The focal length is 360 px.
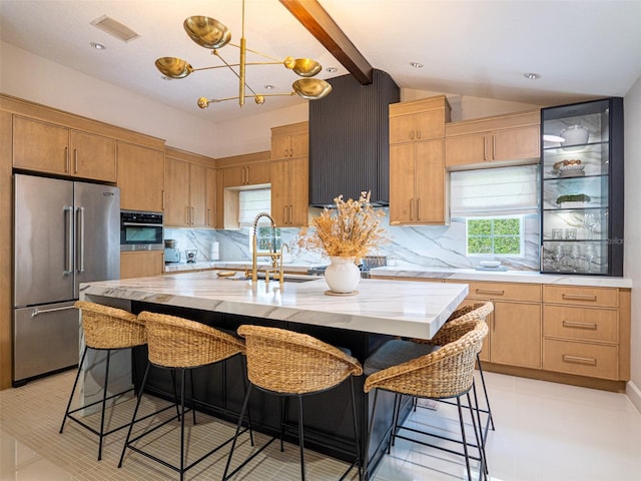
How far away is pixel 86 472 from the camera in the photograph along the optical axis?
1943 millimetres

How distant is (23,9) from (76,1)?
1.77 feet

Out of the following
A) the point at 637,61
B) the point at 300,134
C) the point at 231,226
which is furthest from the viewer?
the point at 231,226

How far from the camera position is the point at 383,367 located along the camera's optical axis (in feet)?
5.76

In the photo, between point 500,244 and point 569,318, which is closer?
point 569,318

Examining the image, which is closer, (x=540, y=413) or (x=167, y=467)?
(x=167, y=467)

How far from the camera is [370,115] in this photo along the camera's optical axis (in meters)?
4.12

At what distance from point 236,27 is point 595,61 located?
112 inches

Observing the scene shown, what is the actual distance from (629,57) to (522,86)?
2.85 ft

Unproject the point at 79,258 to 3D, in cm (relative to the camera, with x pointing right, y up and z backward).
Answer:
(-230, -17, -346)

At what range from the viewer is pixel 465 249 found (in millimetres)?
4059

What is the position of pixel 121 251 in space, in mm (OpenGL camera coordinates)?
(-2153, -114, -3924)

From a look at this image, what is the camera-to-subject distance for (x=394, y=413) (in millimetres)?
2184

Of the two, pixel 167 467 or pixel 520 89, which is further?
pixel 520 89

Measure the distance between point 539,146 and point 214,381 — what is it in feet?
11.2

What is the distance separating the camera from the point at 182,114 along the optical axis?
5.34m

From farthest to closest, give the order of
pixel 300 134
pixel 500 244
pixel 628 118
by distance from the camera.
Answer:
pixel 300 134
pixel 500 244
pixel 628 118

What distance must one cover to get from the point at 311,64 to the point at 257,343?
1667 millimetres

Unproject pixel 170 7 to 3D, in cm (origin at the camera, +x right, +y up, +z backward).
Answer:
(-120, 186, -290)

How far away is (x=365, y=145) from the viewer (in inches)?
164

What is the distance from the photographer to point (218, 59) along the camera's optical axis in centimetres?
377

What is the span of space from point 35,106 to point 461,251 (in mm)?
4407

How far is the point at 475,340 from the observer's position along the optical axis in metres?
1.51
